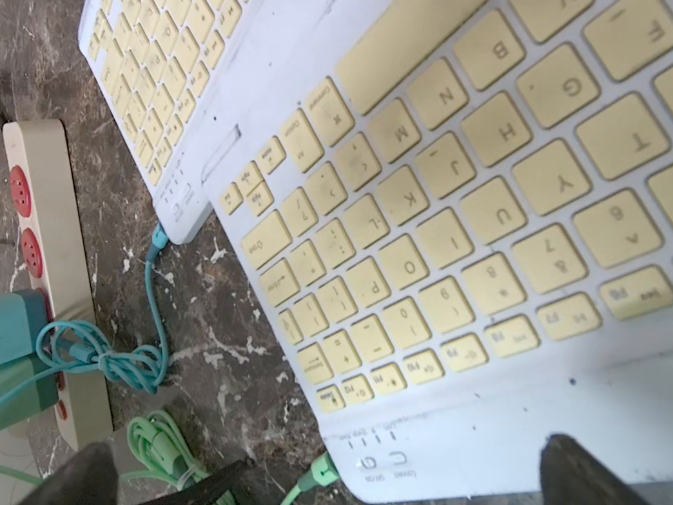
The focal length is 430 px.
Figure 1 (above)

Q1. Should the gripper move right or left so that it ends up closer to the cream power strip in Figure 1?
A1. Left

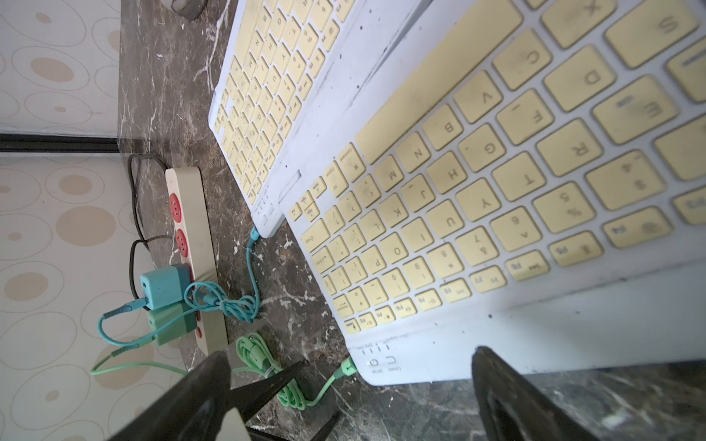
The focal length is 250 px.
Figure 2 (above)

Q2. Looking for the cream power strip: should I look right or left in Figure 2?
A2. Left

